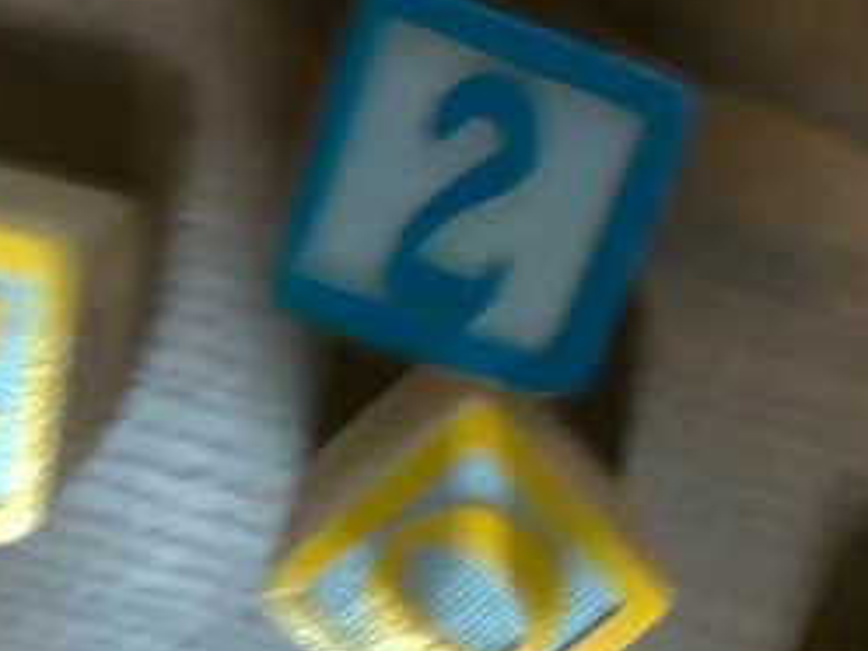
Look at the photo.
The span of the block located at (502, 138) from edge to edge is 0.03 m.
